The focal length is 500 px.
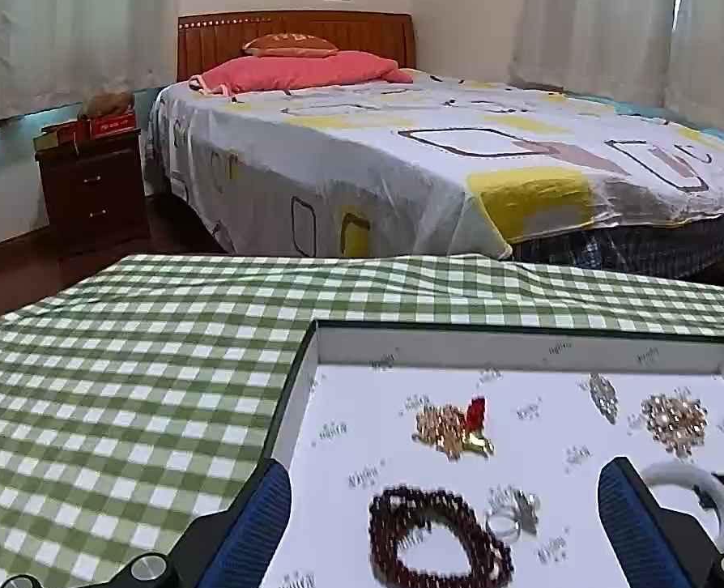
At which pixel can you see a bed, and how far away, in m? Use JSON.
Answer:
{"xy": [445, 164], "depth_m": 0.622}

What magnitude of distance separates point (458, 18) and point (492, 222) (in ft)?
7.65

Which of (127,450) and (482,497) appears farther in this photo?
(127,450)

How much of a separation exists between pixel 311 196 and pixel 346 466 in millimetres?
644

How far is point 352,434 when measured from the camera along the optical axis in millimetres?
293

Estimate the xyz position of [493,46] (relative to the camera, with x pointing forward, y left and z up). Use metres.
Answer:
(2.236, -0.610, 1.262)

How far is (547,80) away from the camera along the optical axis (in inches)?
75.55

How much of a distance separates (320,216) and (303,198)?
0.07 metres

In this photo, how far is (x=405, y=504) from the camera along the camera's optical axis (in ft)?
0.78

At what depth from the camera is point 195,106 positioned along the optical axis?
157.0 cm

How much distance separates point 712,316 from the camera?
1.479 ft

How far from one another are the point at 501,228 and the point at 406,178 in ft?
0.47

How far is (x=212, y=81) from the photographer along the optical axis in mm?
1940

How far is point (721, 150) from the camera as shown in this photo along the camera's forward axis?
1187mm

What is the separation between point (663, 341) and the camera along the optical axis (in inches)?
12.71

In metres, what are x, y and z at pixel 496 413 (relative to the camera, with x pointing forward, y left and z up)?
(0.304, -0.085, -0.076)

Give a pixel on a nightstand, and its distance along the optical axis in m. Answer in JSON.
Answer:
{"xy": [94, 192], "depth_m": 1.844}

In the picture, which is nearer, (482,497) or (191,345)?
(482,497)

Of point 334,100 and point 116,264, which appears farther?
point 334,100

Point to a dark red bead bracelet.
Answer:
[436,545]
